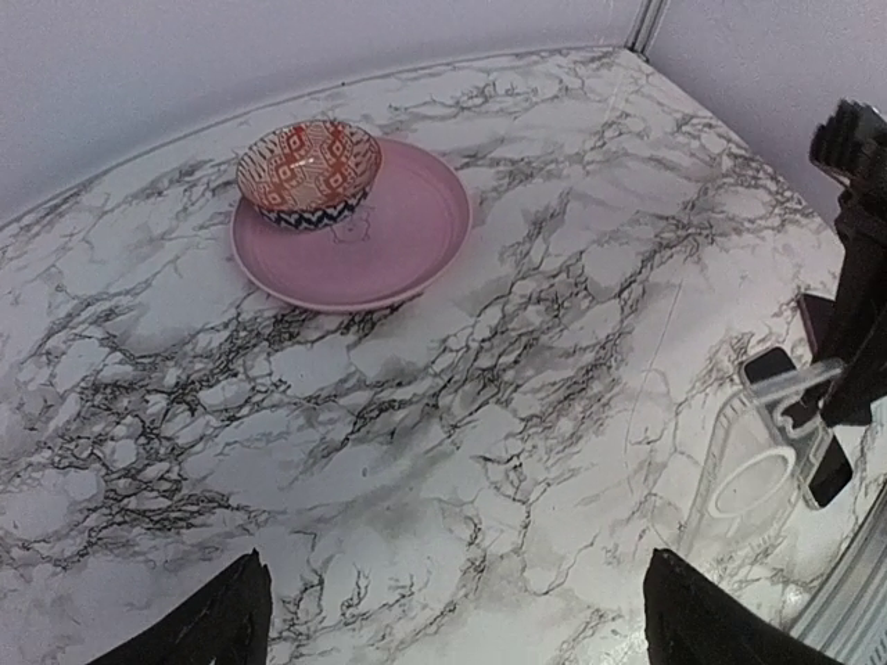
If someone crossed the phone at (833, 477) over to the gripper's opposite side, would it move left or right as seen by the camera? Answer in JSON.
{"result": "left"}
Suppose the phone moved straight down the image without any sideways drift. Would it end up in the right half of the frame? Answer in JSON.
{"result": "yes"}
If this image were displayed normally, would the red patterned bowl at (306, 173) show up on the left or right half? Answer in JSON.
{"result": "left"}
